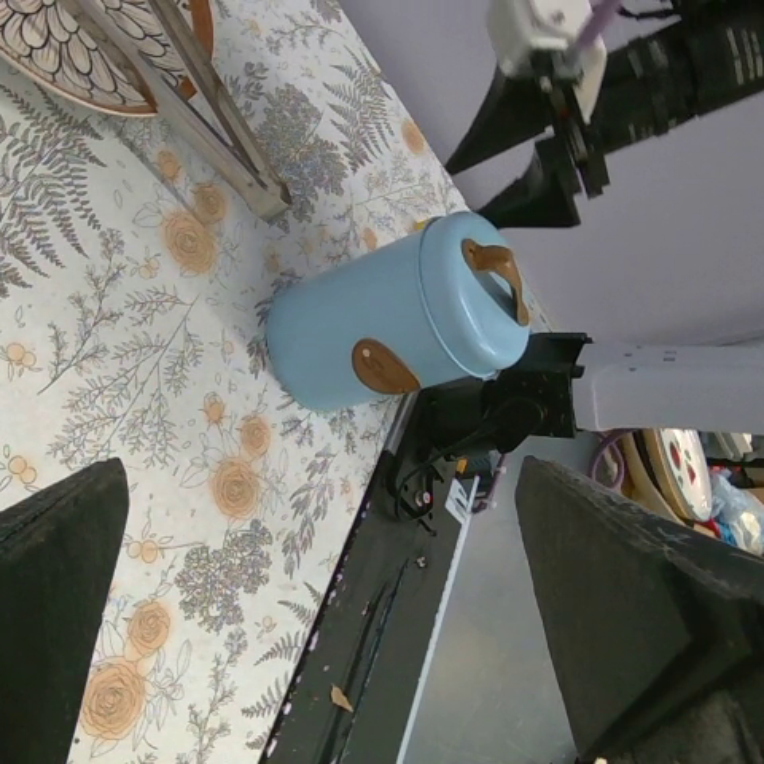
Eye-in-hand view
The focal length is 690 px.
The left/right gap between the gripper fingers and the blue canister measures 4 centimeters to the right.
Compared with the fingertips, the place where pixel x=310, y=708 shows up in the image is lower.
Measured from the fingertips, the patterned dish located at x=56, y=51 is 39 centimeters away.
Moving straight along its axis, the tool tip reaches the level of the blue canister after 23 centimeters.
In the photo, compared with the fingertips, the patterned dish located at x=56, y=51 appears higher.
